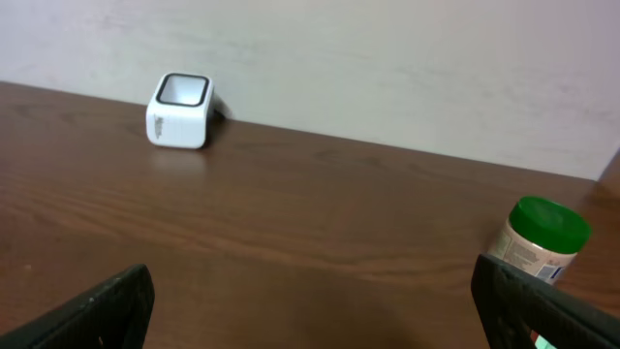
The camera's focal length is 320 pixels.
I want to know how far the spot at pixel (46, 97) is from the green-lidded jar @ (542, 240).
roughly 795 millimeters
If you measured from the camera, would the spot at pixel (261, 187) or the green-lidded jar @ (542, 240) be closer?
the green-lidded jar @ (542, 240)
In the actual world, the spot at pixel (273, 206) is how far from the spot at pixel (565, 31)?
roughly 546 millimeters
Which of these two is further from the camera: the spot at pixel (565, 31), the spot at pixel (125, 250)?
the spot at pixel (565, 31)
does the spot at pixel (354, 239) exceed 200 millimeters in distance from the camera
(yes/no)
yes
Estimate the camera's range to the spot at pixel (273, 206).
roughly 399 millimeters
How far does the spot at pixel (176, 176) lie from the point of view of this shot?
roughly 421 millimeters
